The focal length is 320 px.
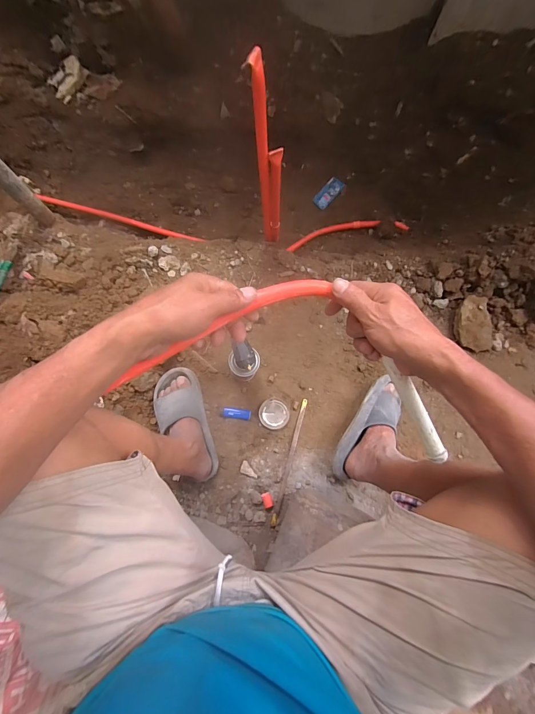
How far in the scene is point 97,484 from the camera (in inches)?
14.23

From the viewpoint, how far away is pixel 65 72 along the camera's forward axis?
1.105m

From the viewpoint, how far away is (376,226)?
110.7cm

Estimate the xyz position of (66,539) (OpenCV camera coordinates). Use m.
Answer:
(-0.208, 0.189, 0.330)

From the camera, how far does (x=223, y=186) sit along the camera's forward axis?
117.9 cm

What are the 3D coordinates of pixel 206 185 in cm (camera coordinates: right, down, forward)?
(-22.8, -63.4, 118.0)

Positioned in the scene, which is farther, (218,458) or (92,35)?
(92,35)

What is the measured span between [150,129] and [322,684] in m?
1.433

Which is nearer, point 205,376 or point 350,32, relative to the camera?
point 205,376

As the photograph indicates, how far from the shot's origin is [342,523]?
569 mm

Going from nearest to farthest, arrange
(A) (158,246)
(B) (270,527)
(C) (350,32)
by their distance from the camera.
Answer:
(B) (270,527), (A) (158,246), (C) (350,32)

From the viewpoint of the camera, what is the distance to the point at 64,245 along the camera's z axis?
0.895 meters

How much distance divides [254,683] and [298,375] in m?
0.620

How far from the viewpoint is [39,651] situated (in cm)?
33.7

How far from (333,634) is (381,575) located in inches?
3.50

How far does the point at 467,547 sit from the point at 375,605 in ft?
0.423

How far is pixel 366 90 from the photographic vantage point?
3.350 feet

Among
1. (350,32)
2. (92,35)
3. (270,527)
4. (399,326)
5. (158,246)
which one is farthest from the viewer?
(92,35)

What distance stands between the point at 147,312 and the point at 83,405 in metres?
0.099

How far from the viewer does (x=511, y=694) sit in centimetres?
71.6

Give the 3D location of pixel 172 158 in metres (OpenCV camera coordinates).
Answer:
(-0.345, -0.717, 1.153)

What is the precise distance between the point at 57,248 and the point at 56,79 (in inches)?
27.68

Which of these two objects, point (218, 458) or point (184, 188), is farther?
point (184, 188)
